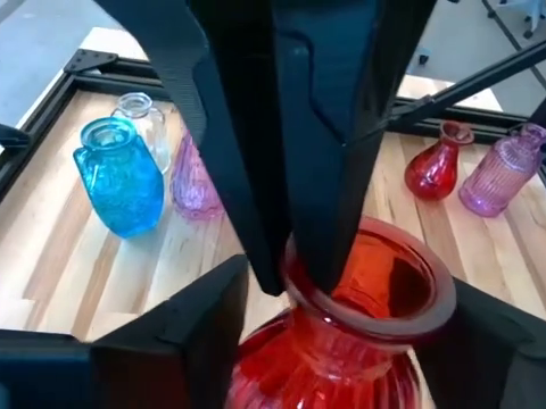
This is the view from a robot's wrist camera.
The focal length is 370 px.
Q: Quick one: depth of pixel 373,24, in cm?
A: about 5 cm
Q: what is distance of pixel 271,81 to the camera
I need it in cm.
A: about 7 cm
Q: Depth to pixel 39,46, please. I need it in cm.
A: about 213 cm
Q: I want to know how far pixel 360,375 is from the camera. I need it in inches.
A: about 3 in
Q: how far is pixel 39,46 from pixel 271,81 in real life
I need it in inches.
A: about 102 in
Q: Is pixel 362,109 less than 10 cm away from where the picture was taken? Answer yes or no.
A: yes
